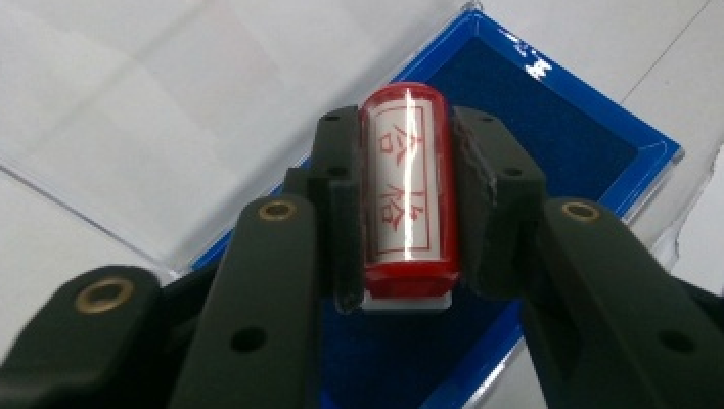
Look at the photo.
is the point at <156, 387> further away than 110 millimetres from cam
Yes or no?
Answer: No.
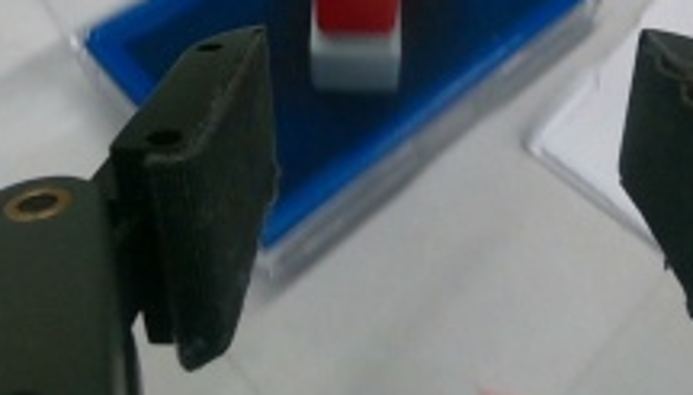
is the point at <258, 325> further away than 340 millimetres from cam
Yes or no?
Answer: No.
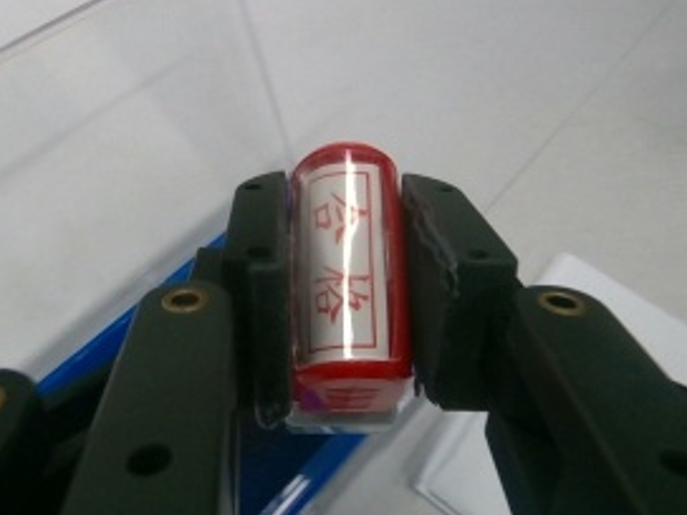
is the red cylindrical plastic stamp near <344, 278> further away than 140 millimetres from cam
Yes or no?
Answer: No.
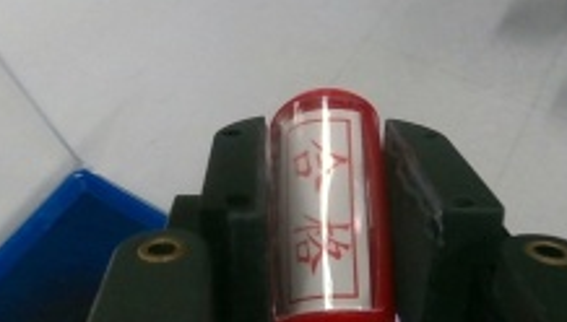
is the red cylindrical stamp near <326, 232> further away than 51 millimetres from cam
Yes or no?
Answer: Yes.
